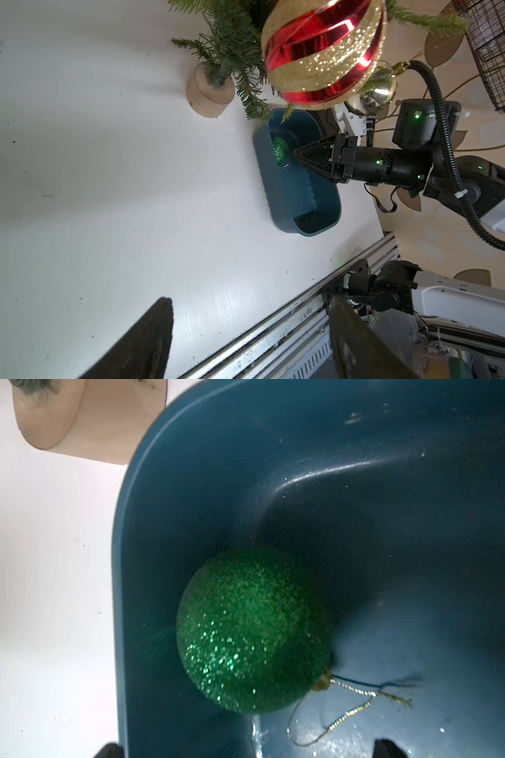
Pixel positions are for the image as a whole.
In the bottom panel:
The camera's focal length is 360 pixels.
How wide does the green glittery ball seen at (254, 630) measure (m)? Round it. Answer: about 0.05m
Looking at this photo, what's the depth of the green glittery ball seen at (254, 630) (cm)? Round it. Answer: about 11cm
